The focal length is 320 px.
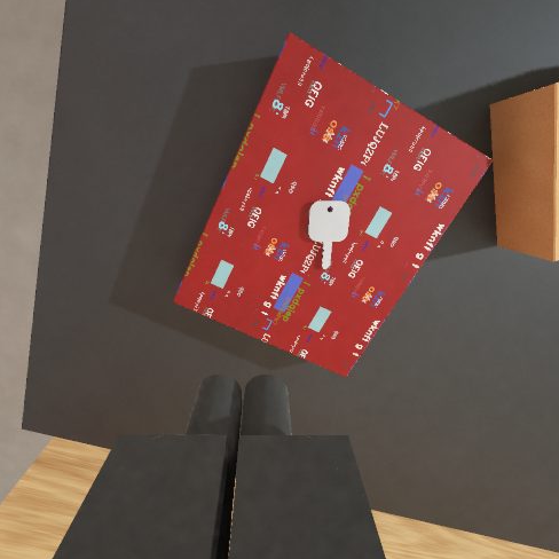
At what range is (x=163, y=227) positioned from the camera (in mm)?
261

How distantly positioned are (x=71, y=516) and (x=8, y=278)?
1.043 m

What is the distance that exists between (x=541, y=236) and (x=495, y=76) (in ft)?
0.395

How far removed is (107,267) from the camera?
268mm

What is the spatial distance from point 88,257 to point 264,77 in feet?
0.646

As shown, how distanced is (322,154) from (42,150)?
1.103 metres

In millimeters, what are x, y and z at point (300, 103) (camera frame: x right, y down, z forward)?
(13, -110, 208)

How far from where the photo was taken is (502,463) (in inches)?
14.24

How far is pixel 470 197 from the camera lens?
0.272 meters

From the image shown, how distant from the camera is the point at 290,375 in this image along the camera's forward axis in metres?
0.310

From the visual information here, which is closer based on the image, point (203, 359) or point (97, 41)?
point (97, 41)

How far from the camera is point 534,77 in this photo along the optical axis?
0.249 meters

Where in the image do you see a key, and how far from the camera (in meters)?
[328,225], 0.228 meters

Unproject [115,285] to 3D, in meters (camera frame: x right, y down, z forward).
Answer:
(-0.144, 0.006, 0.273)

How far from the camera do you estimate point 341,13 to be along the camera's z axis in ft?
0.751

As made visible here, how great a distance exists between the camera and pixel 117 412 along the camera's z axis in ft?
1.020

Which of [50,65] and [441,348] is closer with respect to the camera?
[441,348]

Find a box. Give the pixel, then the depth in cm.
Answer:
(301,165), 21.9 cm
